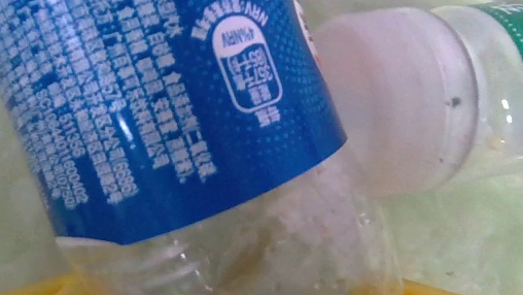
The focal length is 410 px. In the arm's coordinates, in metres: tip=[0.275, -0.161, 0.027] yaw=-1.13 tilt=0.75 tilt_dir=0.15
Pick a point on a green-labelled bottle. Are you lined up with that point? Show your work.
Green-labelled bottle: pixel (502, 92)
Going straight down, the gripper lands at: (229, 268)
Gap right in the picture ≈ 0.047 m
Gap up in the picture ≈ 0.036 m
Picture right, in the arm's axes = (cos(yaw), sin(yaw)) = (cos(-1.13), sin(-1.13)) = (0.427, -0.904)
Picture up, in the arm's axes = (-sin(yaw), cos(yaw)) = (0.904, 0.427)
Move = gap right × picture right + gap up × picture up = 0.047 × (0.427, -0.904) + 0.036 × (0.904, 0.427) = (0.053, -0.027) m
Target = tip + move = (0.275, -0.161) + (0.053, -0.027) = (0.328, -0.188) m
Length of the move = √(0.053² + (-0.027)²) = 0.059 m
Lined up (within 0.02 m)? 0.059 ≥ 0.02, so no
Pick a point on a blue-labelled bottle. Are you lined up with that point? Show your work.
Blue-labelled bottle: pixel (153, 70)
Going straight down, the gripper lands at: (229, 268)
Gap right in the picture ≈ -0.022 m
Gap up in the picture ≈ 0.033 m
Picture right, in the arm's axes = (cos(yaw), sin(yaw)) = (cos(-1.13), sin(-1.13)) = (0.427, -0.904)
Picture up, in the arm's axes = (-sin(yaw), cos(yaw)) = (0.904, 0.427)
Move = gap right × picture right + gap up × picture up = -0.022 × (0.427, -0.904) + 0.033 × (0.904, 0.427) = (0.020, 0.034) m
Target = tip + move = (0.275, -0.161) + (0.020, 0.034) = (0.295, -0.127) m
Length of the move = √(0.020² + 0.034²) = 0.039 m
Lined up (within 0.02 m)? 0.039 ≥ 0.02, so no
